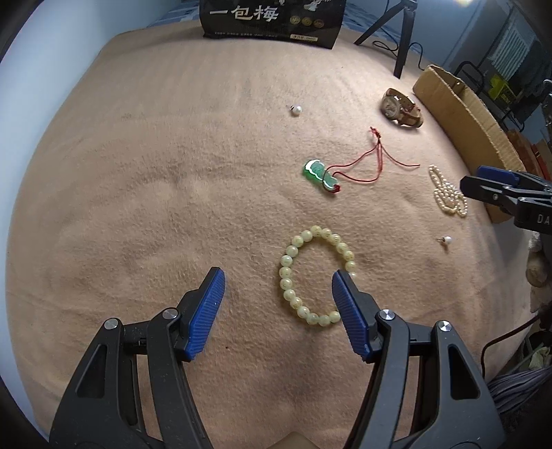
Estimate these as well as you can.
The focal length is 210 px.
Seen from the camera, which is farther off, the spot at pixel (201, 281) or the spot at pixel (312, 206)?
Answer: The spot at pixel (312, 206), it's more distant.
Distance from camera to the tan blanket seen at (155, 180): does it exceed 7.4 centimetres? Write 1 for yes and 0 for no.
Answer: 1
The spot at pixel (390, 306) vs the spot at pixel (291, 105), which is nearer the lens?
Answer: The spot at pixel (390, 306) is the nearer one.
Tell me how far into the scene the spot at pixel (112, 233) sits, measured from the camera.
Answer: Depth: 12 centimetres.
the depth at the spot at pixel (275, 196)?
Answer: Estimated at 15 centimetres.
Guess how far the spot at pixel (230, 375) is from the lens.
Answer: Somewhere near 10 centimetres.
In three-dimensional space, how far apart are the spot at pixel (201, 281) and the spot at pixel (312, 206)?
Answer: 9 centimetres
